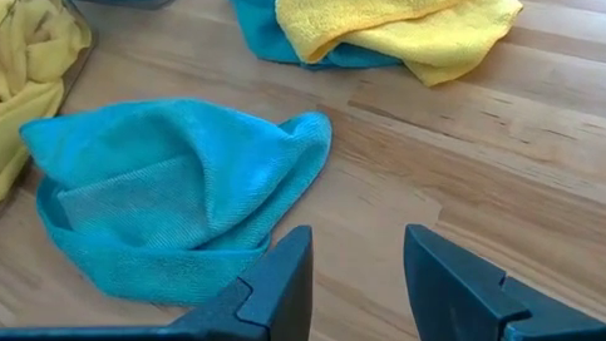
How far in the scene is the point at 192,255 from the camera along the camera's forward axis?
279mm

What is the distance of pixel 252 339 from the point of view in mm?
51

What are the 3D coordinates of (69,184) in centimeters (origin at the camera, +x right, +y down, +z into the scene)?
(-18.1, 1.1, 32.4)

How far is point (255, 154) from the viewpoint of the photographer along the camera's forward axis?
0.290m

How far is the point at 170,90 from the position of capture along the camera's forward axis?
379mm

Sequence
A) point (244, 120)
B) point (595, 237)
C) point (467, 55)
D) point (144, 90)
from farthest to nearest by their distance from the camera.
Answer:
1. point (144, 90)
2. point (244, 120)
3. point (467, 55)
4. point (595, 237)

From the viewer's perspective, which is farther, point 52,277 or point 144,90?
point 144,90

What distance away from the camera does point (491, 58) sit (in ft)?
0.970

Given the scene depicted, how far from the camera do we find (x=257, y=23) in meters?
0.351

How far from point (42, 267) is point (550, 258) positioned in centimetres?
36.8

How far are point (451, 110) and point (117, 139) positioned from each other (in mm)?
258

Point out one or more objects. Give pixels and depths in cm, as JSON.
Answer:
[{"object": "loose teal towel", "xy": [167, 197], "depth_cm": 30.5}]

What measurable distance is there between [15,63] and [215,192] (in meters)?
0.250

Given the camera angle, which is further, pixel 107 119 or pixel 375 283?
pixel 107 119

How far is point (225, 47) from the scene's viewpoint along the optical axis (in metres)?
0.383

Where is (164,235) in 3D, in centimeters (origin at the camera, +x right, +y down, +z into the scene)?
(-9.8, 4.6, 29.5)

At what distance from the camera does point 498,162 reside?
0.261 metres

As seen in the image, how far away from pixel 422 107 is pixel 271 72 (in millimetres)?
134
